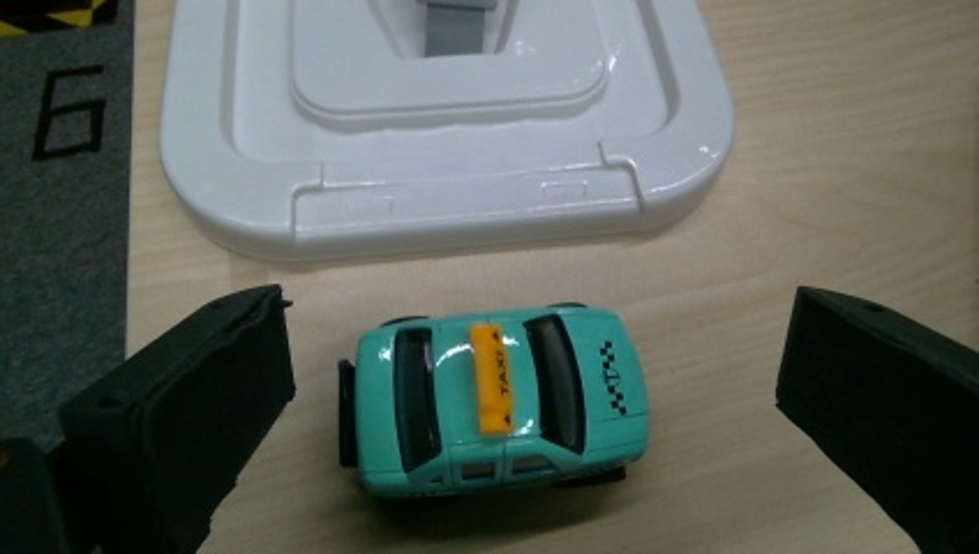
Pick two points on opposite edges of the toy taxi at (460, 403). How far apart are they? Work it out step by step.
Physical size ≈ 6.6 cm
Endpoints: (341, 413), (644, 388)
Size in the image = √((644 - 341)² + (413 - 388)²) = 304 px
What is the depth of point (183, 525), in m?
0.061
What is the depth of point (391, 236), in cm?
13.3
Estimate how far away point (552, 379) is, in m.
0.104
